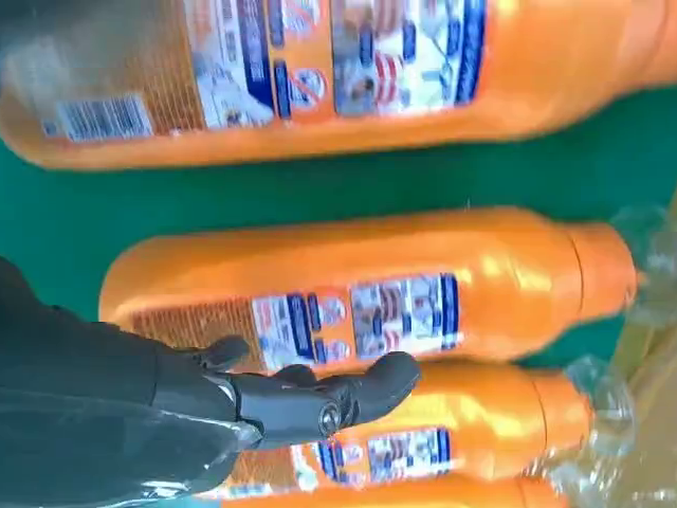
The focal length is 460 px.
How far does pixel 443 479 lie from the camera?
340 millimetres

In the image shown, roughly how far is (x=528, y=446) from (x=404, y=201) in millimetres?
171

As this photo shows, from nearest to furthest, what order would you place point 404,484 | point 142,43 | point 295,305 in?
point 142,43 → point 295,305 → point 404,484

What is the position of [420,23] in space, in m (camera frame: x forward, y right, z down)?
(0.150, 0.026, -0.075)

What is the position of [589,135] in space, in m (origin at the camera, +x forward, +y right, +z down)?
(0.235, 0.123, -0.058)

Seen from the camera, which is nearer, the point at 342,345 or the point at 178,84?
the point at 178,84

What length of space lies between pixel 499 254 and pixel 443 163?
0.057m

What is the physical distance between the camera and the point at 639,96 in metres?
0.226

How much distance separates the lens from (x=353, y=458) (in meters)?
0.280

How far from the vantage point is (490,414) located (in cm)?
28.0

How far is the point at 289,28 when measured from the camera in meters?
0.146

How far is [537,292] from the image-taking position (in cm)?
21.7

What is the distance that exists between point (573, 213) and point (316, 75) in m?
0.175

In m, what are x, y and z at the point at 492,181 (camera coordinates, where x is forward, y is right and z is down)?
(0.248, 0.080, -0.038)

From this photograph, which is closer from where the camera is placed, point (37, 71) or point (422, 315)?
point (37, 71)

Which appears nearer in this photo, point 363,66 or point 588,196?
point 363,66

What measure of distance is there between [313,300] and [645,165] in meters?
0.183

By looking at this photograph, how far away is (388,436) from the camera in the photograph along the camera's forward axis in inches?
10.93

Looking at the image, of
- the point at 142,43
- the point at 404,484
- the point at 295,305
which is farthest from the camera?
the point at 404,484

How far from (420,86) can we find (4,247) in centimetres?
25.4

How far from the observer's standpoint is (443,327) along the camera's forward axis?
0.224 metres

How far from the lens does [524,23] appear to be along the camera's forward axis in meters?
0.150

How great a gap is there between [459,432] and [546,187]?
15.0 centimetres
